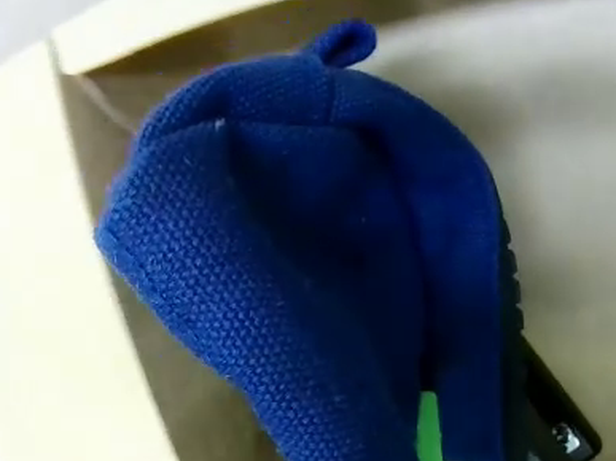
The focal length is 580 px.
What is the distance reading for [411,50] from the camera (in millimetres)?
185

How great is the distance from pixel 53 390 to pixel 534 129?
18.5 centimetres

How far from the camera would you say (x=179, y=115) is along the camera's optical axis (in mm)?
95

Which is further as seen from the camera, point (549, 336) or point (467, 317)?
point (549, 336)

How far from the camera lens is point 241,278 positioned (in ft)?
0.260

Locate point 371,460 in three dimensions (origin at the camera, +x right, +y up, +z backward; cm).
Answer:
(0.9, -3.5, -8.3)

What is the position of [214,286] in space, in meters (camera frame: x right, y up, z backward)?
(-0.013, -0.008, -0.078)

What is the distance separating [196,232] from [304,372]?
0.025 metres

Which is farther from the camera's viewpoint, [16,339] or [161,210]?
[16,339]

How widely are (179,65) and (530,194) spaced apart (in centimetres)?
12.1

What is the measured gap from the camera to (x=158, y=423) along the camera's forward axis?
16.1 cm

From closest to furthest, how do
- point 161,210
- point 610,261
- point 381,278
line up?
point 161,210, point 381,278, point 610,261

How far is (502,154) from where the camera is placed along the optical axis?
0.181 meters

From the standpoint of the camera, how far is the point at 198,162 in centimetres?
8.4

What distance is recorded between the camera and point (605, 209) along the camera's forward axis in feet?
0.560

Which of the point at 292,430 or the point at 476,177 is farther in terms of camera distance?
the point at 476,177

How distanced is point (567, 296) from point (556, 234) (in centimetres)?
2.2

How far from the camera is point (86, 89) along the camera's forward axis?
0.151 m

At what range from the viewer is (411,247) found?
118mm

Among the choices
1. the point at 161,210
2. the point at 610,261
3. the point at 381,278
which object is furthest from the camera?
the point at 610,261

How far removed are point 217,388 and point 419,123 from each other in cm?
11.4

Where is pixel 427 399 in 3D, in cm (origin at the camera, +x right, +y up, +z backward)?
(2.6, -3.7, -12.2)

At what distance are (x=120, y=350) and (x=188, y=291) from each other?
9.3cm
